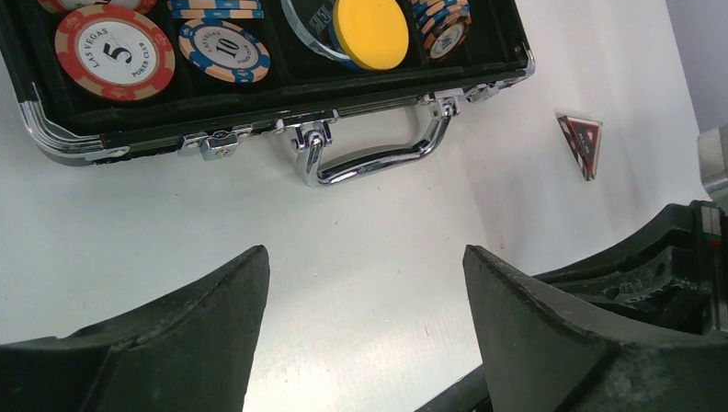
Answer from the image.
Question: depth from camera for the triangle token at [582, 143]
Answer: 37.7 cm

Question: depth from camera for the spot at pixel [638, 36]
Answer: 51.0 cm

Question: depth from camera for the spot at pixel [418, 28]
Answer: 24.6 cm

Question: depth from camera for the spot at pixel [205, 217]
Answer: 18.8 cm

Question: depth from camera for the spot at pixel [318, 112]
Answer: 18.7 cm

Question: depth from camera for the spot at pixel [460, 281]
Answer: 27.2 cm

